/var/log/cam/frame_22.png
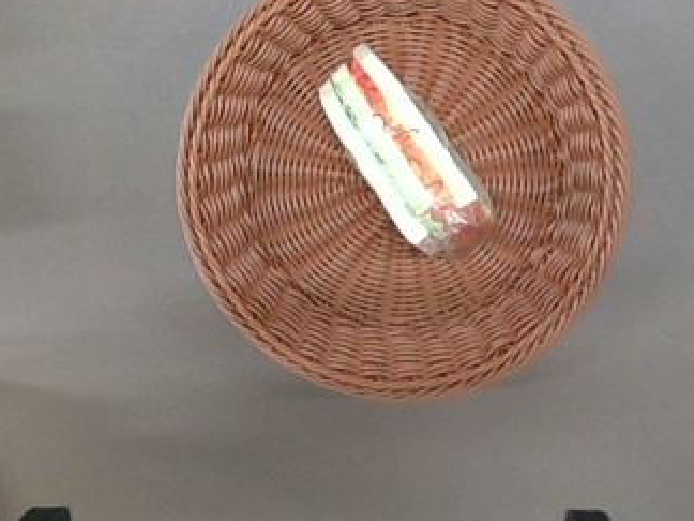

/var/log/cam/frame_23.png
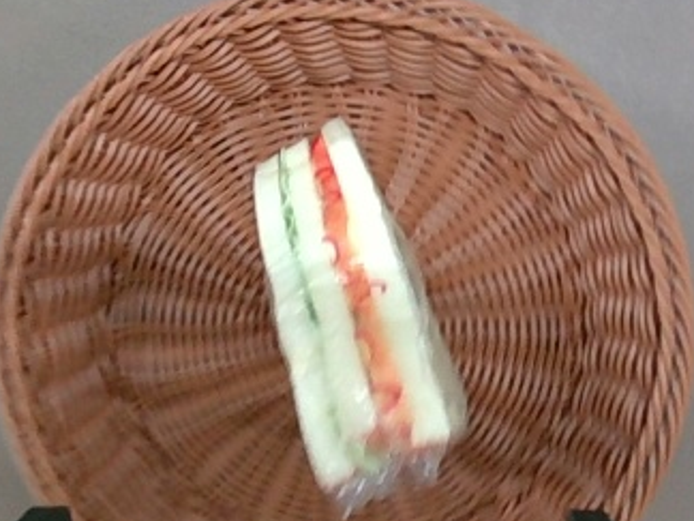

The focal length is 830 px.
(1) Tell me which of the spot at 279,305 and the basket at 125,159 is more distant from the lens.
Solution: the basket at 125,159
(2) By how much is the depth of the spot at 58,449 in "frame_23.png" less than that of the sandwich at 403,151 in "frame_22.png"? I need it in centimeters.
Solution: 12.0 cm
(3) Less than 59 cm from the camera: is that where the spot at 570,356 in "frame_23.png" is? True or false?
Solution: true
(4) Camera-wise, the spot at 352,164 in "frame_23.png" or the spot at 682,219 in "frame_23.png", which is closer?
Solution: the spot at 352,164 in "frame_23.png"
